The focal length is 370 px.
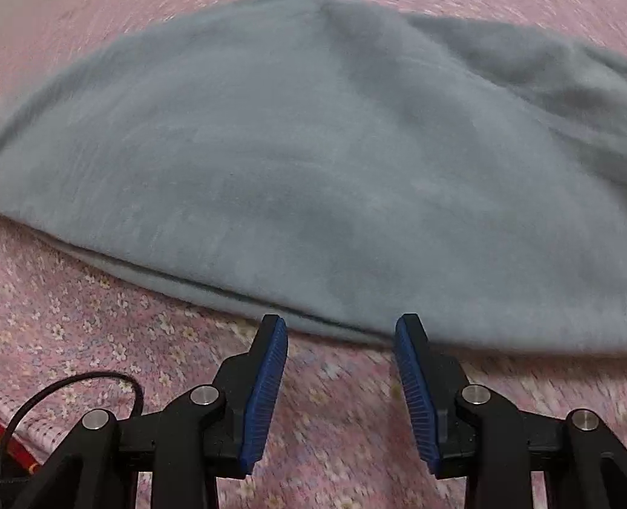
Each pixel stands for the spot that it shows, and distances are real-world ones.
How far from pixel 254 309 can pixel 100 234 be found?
10.0 centimetres

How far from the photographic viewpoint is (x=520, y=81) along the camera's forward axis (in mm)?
163

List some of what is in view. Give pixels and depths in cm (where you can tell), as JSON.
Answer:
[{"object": "pants", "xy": [343, 175], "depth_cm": 16.0}, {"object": "black cable", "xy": [43, 394]}]

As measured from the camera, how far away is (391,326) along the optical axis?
138 millimetres

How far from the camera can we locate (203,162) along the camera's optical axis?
0.585ft

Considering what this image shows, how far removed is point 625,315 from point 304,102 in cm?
18.3

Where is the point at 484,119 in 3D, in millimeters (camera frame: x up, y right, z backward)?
(64, 81, -156)

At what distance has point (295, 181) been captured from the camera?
0.535 ft

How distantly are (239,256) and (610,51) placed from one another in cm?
23.6

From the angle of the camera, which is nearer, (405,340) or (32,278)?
(405,340)

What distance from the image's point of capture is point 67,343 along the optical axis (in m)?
0.16

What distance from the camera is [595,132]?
0.456 ft

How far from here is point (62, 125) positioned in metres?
0.23

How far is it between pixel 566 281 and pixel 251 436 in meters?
0.13

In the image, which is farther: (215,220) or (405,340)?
(215,220)

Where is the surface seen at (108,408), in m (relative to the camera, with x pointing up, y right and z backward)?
(-0.075, -0.099, -0.148)

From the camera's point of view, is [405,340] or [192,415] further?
[405,340]

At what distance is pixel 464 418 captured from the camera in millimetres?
72
